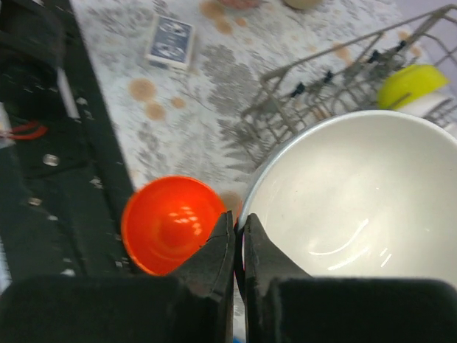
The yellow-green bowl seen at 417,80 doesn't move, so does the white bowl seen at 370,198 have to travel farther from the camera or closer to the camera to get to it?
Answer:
farther
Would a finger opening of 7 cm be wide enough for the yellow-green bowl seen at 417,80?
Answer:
Yep
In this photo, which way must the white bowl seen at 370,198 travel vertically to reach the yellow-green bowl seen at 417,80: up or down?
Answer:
up
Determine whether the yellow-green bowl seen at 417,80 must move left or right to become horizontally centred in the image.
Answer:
left
